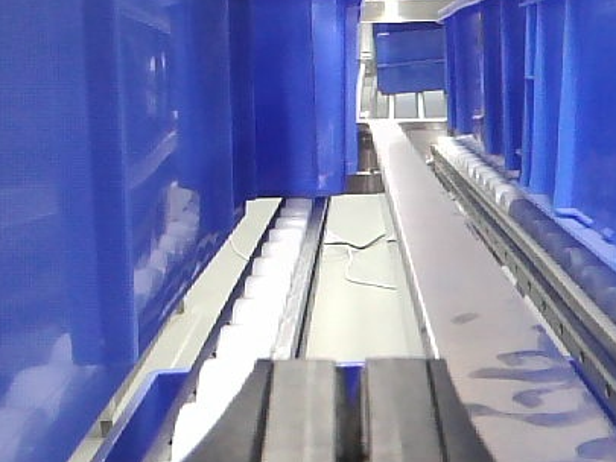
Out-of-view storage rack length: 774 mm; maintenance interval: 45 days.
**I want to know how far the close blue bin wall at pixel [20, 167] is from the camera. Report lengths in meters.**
0.193

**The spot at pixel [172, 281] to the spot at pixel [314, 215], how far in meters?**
0.262

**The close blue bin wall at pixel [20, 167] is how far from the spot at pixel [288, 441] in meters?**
0.132

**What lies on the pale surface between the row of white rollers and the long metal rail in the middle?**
Thin strands resembling wire or string lie on the pale surface.

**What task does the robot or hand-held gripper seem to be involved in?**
Handling bins on roller tracks

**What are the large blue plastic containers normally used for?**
Storing and transporting items

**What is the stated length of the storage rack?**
The stated length of the storage rack is 774 mm.

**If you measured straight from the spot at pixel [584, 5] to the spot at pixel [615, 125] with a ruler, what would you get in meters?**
0.070

